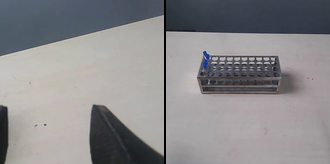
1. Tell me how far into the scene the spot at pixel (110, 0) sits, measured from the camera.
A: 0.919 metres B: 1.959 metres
A
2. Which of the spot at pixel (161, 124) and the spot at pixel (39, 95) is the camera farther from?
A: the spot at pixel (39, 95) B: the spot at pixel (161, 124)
A
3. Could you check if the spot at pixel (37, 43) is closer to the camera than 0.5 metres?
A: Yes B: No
B
